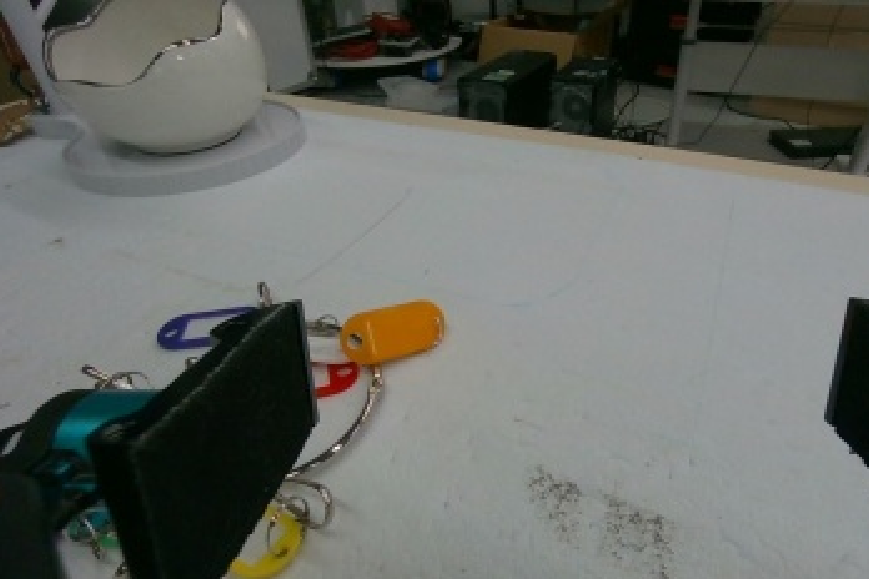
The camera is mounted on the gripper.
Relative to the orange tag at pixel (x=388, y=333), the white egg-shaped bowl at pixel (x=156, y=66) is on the left in the image.
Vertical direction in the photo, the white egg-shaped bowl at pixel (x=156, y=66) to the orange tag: down.
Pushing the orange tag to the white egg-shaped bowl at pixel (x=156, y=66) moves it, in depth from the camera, farther
